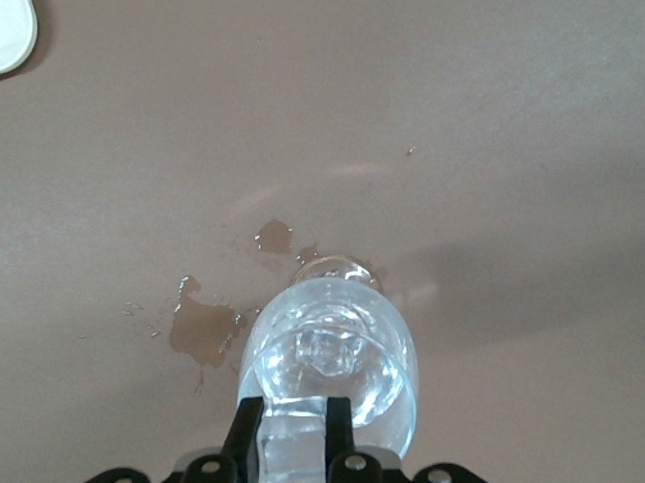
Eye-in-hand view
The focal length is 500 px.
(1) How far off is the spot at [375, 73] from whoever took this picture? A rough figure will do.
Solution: Somewhere near 354 mm.
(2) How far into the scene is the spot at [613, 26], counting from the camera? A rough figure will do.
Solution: Estimated at 343 mm.
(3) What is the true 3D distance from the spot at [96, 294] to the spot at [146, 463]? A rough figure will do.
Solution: ~139 mm
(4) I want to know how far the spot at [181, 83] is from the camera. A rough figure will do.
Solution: It's 360 mm away.
